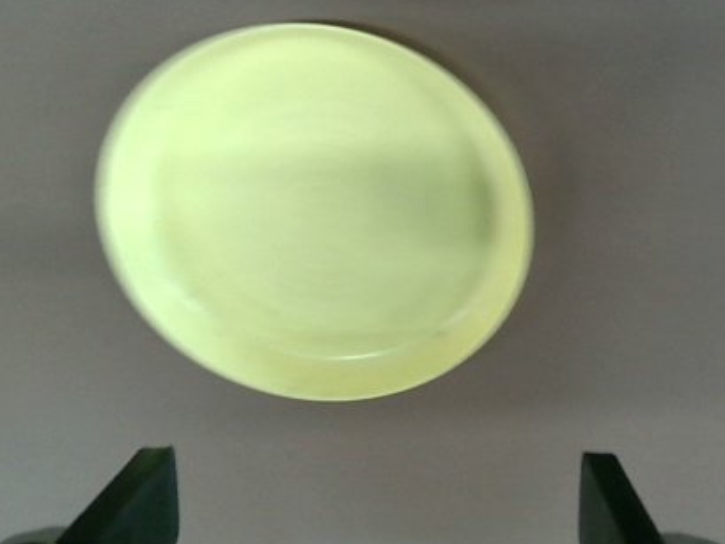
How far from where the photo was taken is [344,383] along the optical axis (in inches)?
13.86

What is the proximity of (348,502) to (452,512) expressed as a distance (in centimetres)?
6.2

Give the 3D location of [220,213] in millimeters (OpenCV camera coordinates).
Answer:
(-64, -27, 320)

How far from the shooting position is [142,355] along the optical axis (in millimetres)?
373

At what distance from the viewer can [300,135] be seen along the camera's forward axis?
0.971 ft

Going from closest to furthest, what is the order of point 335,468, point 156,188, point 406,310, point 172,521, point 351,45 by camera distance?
point 172,521 < point 351,45 < point 156,188 < point 406,310 < point 335,468

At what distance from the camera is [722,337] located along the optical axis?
32.7 cm

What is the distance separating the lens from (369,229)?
315 millimetres

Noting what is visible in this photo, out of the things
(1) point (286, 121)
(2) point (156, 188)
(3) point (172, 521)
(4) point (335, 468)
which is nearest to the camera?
(3) point (172, 521)

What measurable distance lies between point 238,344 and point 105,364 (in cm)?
7.8

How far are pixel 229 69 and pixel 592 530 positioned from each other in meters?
0.223

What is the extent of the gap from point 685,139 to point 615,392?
5.54 inches

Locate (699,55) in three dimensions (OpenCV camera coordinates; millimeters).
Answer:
(136, -87, 260)

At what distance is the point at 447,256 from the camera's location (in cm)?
31.7

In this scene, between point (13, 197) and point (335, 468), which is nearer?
point (13, 197)

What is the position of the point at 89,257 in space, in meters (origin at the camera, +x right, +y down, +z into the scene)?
(-0.131, -0.008, 0.344)

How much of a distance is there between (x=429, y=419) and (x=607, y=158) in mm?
170

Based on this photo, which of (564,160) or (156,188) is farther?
(156,188)

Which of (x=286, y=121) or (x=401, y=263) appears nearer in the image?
(x=286, y=121)

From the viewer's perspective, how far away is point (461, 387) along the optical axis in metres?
0.361

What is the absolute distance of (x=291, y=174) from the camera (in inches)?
12.05

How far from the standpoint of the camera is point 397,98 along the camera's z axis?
0.281 m
